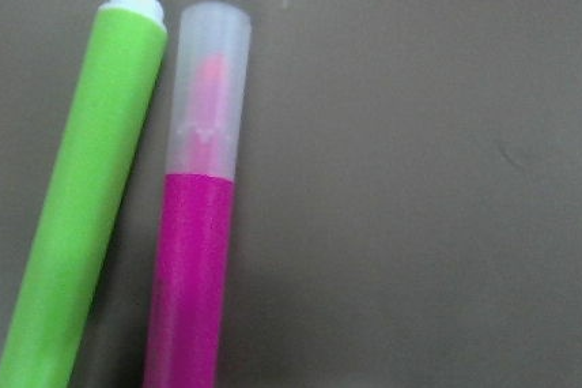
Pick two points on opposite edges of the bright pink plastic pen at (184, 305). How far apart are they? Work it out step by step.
Physical span ~ 1.5 cm
Edge pixels: (152, 302), (220, 309)
Span in pixels = sqrt((220 - 152)**2 + (309 - 302)**2) = 68 px
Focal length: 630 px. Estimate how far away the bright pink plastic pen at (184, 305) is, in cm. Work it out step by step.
Depth = focal length * physical span / span in pixels = 630 * 1.5 / 68 = 13.9 cm
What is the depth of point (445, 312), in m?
0.15
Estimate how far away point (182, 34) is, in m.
0.14
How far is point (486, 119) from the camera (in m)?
0.15
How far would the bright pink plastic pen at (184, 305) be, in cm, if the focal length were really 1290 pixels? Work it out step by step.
Depth = focal length * physical span / span in pixels = 1290 * 1.5 / 68 = 28.5 cm
